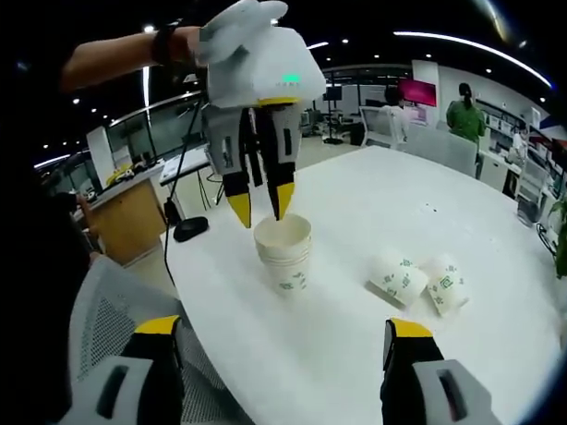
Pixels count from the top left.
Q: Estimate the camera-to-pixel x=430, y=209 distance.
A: 17.0 inches
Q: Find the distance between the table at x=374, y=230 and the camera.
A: 15.3 inches
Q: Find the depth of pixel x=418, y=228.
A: 14.6 inches
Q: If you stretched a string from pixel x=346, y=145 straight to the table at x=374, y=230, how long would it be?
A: 150.7 inches
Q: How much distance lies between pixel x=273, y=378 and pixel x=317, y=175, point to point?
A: 24.8 inches
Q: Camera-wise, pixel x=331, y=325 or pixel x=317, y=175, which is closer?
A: pixel x=331, y=325
